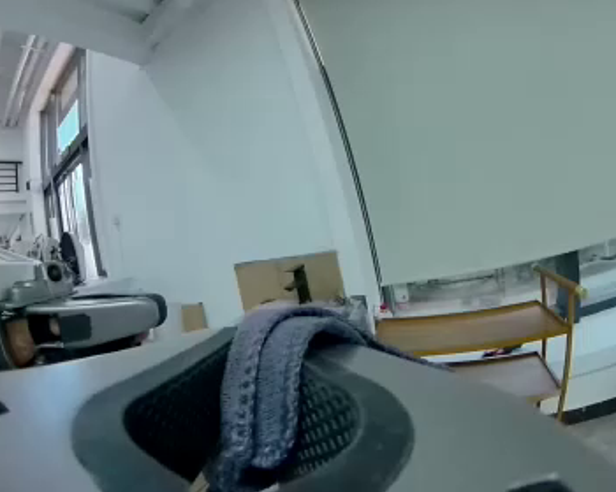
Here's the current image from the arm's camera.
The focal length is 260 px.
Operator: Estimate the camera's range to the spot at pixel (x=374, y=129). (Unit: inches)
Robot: 49.9 in
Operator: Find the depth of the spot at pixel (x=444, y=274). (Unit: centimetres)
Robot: 124.2 cm
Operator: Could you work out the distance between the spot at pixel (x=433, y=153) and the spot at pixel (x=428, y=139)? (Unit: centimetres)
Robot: 7.1 cm
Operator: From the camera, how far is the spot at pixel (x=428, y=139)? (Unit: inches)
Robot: 46.0 in
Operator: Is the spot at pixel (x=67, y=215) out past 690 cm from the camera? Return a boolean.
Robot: False
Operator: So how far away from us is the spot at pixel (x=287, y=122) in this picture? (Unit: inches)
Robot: 48.3 in
